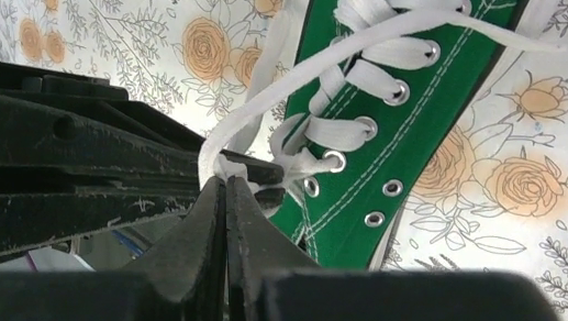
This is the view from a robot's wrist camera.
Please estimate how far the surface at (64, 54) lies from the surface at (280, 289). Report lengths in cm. 40 cm
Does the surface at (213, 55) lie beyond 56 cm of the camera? no
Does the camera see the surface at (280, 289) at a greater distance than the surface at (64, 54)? no
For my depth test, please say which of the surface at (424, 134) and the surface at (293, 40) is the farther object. the surface at (293, 40)
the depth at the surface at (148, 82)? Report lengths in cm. 33 cm
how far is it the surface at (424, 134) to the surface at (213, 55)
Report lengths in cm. 15 cm
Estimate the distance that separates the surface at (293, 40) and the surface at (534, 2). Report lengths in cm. 11 cm
